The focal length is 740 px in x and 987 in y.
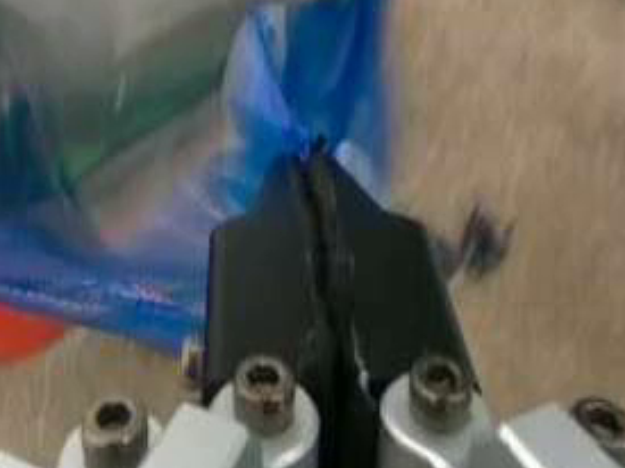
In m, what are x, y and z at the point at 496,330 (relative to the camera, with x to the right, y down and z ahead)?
(0.114, 0.045, 0.477)

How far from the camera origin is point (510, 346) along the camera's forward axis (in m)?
0.473

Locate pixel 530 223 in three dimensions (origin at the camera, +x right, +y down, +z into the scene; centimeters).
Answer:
(14.4, -0.6, 50.7)

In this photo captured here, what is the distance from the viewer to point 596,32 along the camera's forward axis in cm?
56.8

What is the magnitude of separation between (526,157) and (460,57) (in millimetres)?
76

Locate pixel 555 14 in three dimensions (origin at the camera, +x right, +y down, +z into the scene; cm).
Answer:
(18.3, -12.5, 57.5)

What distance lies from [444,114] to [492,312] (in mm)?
118

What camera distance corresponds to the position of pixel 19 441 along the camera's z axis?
0.453 meters

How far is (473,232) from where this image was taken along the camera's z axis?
1.650 feet

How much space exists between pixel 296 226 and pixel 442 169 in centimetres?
40.9

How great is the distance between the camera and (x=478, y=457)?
85 millimetres

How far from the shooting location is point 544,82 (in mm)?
551

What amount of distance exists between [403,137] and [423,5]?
0.311 ft

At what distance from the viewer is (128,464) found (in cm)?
8.7

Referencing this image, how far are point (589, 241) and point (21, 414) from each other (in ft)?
1.238

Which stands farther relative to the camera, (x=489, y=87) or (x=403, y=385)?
(x=489, y=87)

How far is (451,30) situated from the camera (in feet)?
1.861

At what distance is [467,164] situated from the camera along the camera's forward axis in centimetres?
52.3

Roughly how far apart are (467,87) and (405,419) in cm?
47.7
